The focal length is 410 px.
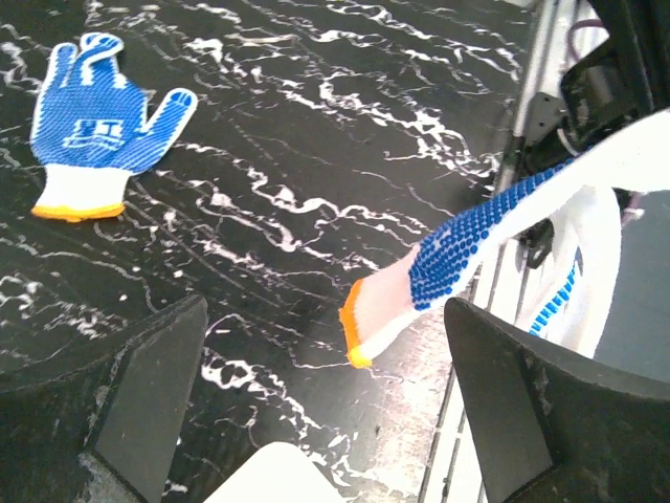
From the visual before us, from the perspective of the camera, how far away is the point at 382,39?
0.489 m

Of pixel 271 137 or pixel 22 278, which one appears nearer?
pixel 22 278

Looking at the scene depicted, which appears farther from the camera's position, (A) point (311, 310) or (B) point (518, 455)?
(A) point (311, 310)

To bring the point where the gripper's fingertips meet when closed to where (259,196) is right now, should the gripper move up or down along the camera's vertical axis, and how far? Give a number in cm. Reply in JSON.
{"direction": "up", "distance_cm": 7.5}

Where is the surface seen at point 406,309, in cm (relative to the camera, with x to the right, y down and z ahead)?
(3.7, 2.5, 19.0)

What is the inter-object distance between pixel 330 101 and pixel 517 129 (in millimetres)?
221

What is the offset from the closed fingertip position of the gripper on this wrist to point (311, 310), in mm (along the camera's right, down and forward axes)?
(-13, 31, 218)

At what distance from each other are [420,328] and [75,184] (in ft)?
1.105

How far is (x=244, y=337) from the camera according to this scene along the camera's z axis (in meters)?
0.351

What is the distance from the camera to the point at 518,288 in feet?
1.331

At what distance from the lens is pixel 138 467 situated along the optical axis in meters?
0.097

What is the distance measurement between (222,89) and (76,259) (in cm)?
22.2

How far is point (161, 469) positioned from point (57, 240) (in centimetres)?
31.8

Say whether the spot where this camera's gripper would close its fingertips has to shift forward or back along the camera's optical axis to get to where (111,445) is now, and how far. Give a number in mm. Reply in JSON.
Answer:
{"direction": "back", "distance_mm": 64}

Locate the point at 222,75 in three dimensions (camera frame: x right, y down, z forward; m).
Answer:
(-0.112, -0.192, 0.437)

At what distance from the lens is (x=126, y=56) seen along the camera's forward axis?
42.8 cm

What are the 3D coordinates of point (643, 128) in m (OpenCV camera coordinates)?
(0.094, -0.038, 0.121)

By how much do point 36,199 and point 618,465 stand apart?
43.8 centimetres

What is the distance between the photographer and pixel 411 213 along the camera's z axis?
416mm

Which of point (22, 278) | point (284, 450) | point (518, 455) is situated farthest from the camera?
point (22, 278)

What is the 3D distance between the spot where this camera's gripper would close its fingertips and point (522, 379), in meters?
0.075

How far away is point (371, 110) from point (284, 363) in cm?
28.3

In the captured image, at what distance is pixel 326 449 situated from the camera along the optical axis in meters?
0.332

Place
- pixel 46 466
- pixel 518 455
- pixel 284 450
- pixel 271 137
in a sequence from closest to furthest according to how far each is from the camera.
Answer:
pixel 46 466 < pixel 518 455 < pixel 284 450 < pixel 271 137

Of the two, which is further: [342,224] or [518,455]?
[342,224]

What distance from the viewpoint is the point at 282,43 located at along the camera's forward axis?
1.522 ft

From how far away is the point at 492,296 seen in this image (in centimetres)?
39.9
